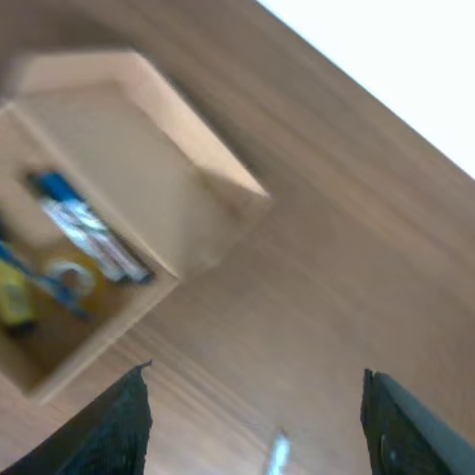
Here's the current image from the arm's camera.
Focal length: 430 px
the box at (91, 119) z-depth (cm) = 37.5
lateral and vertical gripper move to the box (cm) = left by 14.9, up by 0.9
